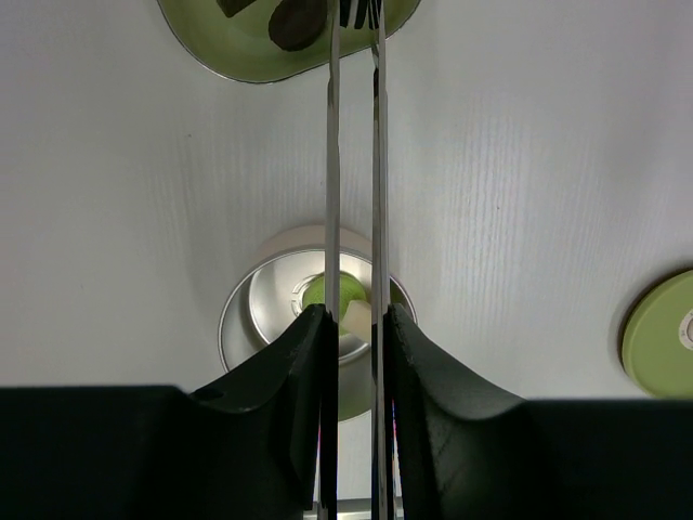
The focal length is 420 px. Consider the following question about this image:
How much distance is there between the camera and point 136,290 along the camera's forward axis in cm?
29.5

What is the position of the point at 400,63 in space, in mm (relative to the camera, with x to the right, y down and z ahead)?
(30, -123, 262)

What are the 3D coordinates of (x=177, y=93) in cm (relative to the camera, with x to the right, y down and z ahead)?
(-10.8, -10.3, 25.9)

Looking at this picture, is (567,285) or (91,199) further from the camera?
(567,285)

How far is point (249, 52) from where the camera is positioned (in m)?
0.24

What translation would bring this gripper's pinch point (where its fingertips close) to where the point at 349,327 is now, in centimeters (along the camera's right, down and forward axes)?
(-0.3, 2.6, 13.5)

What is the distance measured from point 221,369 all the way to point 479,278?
0.671 feet

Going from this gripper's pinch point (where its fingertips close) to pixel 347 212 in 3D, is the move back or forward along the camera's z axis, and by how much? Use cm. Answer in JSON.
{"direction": "forward", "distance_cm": 14.0}

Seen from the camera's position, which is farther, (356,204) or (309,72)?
(356,204)

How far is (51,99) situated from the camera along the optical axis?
25.5 cm

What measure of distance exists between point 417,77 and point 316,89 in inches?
2.52

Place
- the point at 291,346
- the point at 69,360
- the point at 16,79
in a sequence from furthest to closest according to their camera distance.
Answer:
the point at 69,360
the point at 16,79
the point at 291,346

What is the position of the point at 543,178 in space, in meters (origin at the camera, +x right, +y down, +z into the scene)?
(0.132, -0.057, 0.291)

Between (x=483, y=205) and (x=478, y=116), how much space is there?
59mm

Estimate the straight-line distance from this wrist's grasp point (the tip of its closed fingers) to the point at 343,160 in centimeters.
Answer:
15.4

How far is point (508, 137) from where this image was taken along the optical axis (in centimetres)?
28.1

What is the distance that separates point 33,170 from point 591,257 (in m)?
0.39

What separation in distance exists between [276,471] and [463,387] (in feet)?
0.11

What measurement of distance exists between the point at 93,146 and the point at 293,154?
0.13 meters

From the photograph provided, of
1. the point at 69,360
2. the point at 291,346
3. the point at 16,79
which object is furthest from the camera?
the point at 69,360

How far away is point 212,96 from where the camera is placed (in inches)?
10.26

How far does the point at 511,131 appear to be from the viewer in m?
0.28

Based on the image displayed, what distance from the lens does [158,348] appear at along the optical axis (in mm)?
310

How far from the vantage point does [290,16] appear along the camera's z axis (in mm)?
239

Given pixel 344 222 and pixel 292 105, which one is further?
pixel 344 222

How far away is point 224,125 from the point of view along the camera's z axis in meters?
0.27

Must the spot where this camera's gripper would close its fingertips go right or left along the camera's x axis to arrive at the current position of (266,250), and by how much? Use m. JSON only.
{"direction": "left", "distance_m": 0.058}
